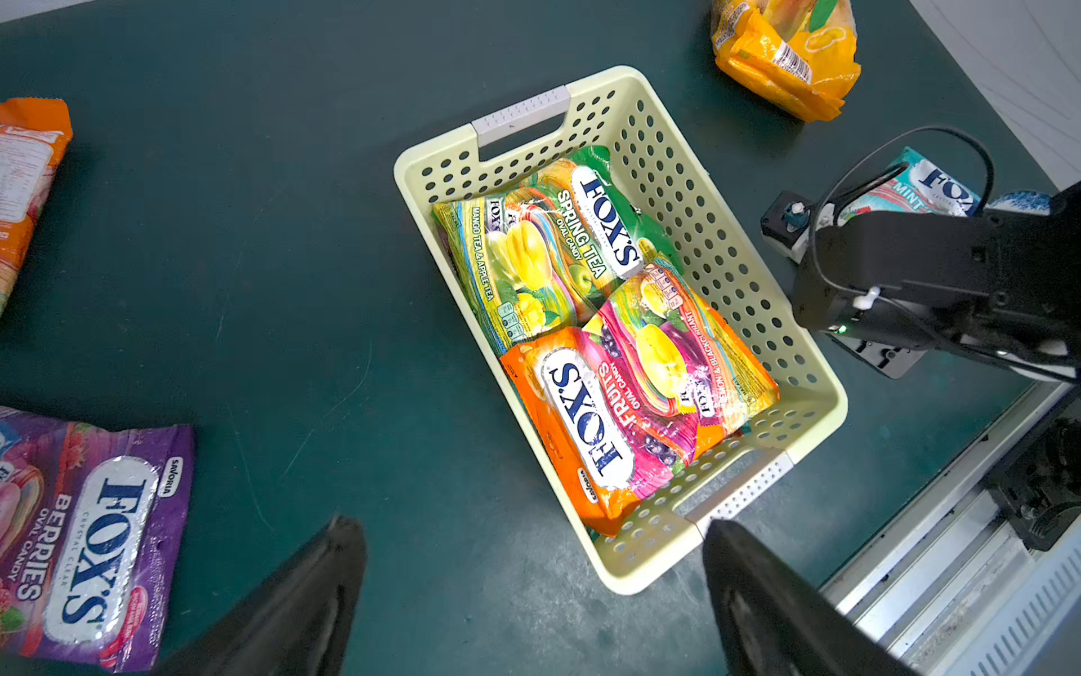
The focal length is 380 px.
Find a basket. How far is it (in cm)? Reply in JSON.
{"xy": [617, 116], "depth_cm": 32.7}
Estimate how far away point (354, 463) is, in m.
0.280
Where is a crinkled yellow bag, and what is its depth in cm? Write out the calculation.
Pixel: (782, 43)
Edge pixels: (715, 60), (854, 60)
Apparent size = 854 - 715 = 139 px
Real size ~ 13.4 cm
Depth = focal length * real size / apparent size = 380 * 13.4 / 139 = 36.6 cm
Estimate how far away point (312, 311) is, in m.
0.299
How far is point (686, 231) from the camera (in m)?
0.319
